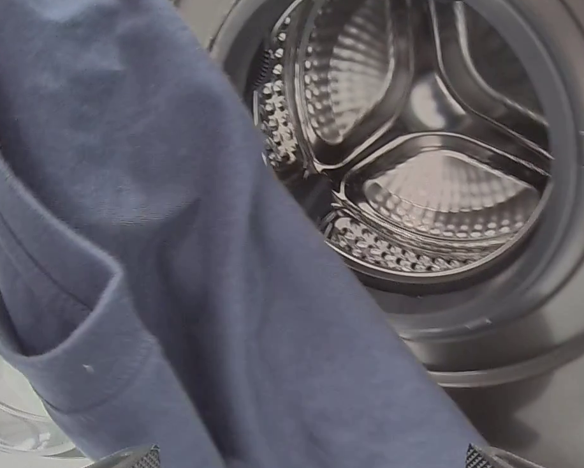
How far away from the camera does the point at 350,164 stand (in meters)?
0.589

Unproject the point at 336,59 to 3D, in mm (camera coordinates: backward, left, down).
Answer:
(-512, -71, -285)

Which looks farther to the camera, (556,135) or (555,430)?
(555,430)

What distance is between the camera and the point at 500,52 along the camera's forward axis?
36.2 centimetres

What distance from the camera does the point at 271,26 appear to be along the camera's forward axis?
26.1 cm

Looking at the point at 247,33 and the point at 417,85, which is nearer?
the point at 247,33

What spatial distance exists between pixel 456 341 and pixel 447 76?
0.349m

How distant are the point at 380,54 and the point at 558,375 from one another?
1.516ft

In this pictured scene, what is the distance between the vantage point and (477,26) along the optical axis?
1.200 ft

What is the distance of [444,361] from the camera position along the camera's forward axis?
11.26 inches

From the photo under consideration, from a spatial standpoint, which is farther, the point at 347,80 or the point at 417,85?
the point at 347,80

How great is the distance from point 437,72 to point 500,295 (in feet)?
1.087

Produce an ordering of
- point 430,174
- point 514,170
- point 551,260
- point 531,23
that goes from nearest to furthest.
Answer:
1. point 531,23
2. point 551,260
3. point 514,170
4. point 430,174

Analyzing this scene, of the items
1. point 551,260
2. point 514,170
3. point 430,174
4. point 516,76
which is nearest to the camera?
point 551,260

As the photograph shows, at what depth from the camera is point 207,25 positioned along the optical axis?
25.6cm

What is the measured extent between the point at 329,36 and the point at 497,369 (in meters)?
0.517

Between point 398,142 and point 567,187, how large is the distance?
0.368 meters

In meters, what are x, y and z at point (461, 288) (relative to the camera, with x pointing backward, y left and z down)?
(-0.288, -0.161, 0.048)

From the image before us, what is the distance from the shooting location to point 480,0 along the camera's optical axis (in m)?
0.145

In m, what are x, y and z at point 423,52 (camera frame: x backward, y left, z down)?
(-0.412, -0.175, -0.254)

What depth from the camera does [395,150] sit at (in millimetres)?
526

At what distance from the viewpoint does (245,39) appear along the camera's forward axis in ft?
0.838

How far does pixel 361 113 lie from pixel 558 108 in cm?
39.8
